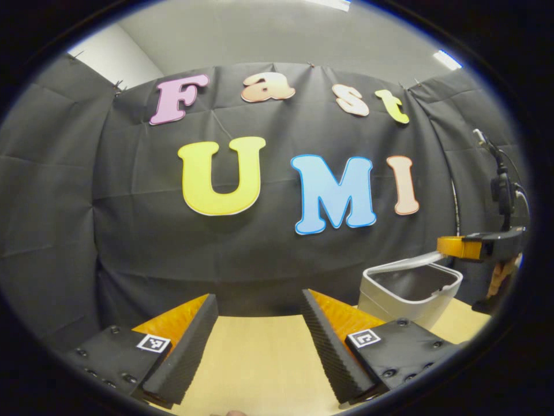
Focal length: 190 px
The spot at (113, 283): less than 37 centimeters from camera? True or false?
false
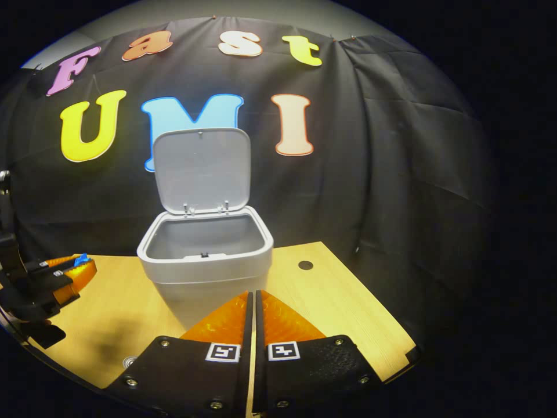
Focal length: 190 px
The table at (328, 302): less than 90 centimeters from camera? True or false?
true
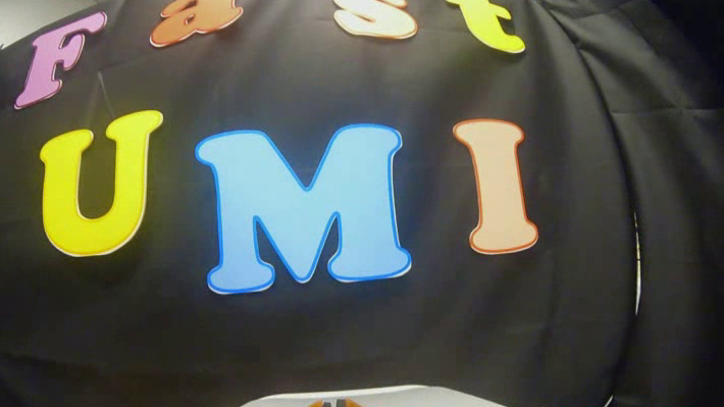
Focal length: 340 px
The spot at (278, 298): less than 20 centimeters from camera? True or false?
false
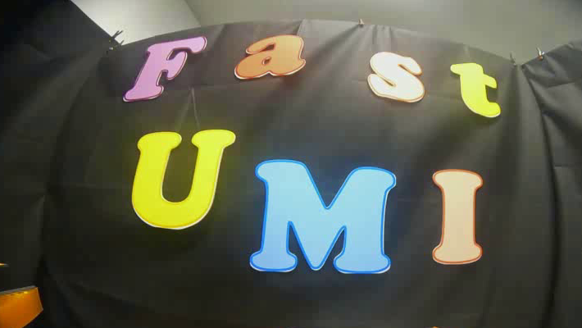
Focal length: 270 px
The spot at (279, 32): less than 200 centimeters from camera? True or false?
true
